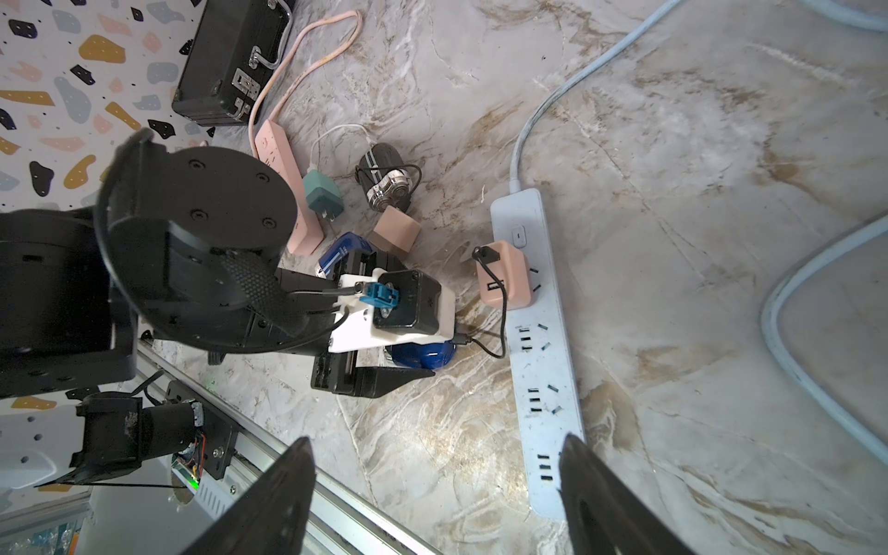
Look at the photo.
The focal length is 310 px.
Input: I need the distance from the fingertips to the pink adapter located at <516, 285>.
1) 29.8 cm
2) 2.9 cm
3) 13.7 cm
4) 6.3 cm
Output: 3)
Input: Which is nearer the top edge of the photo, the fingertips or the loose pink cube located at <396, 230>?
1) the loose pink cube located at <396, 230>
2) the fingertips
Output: 1)
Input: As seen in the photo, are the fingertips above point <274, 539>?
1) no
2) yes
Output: 2)
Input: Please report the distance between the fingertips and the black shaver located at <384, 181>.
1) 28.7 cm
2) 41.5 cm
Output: 1)
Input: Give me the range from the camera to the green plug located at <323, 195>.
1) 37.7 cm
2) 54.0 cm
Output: 1)
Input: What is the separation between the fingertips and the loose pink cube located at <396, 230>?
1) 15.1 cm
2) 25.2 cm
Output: 2)
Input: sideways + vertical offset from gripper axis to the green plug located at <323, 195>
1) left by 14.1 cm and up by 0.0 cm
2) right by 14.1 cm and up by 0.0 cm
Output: 1)
